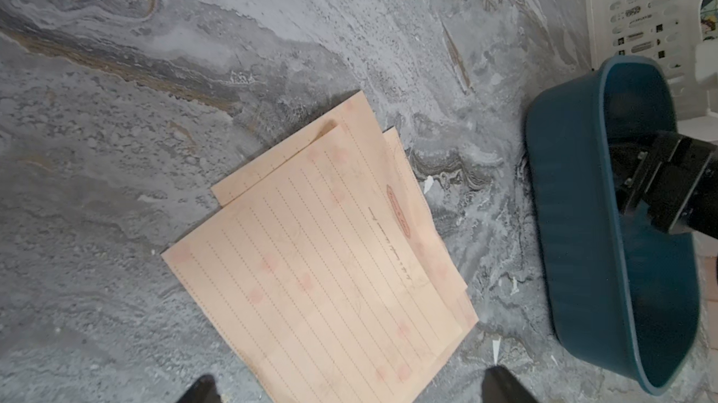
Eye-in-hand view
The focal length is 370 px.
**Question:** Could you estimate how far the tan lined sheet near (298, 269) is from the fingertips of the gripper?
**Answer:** 9.7 cm.

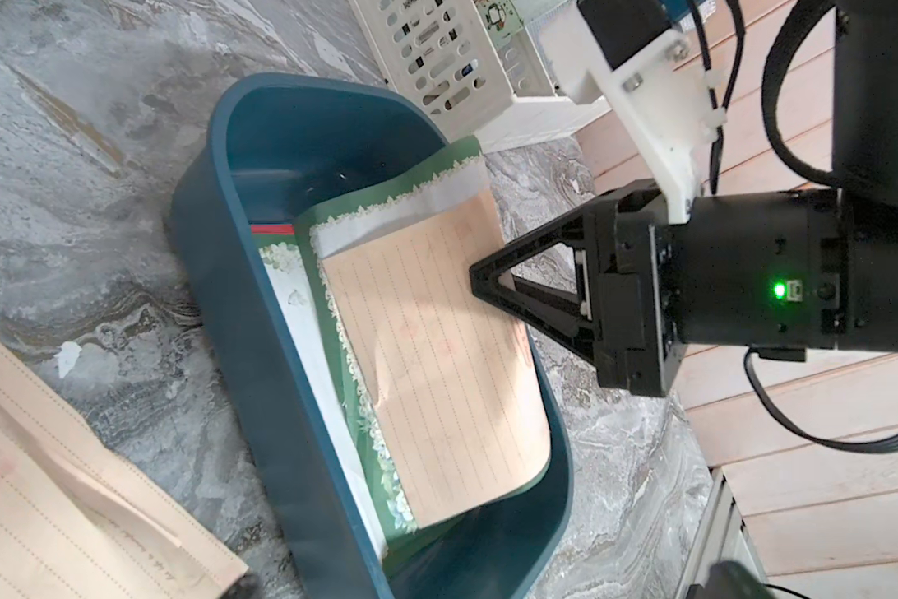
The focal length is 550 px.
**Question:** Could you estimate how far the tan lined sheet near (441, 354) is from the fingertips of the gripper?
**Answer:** 15.9 cm.

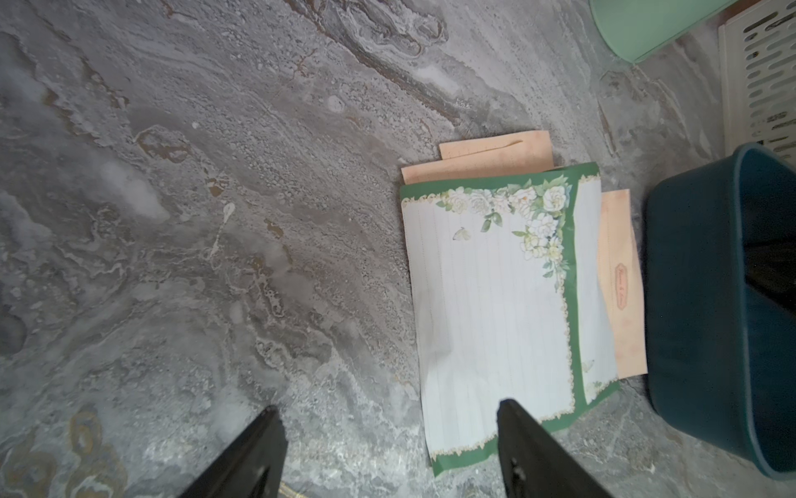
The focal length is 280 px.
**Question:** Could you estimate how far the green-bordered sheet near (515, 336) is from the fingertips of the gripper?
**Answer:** 12.2 cm.

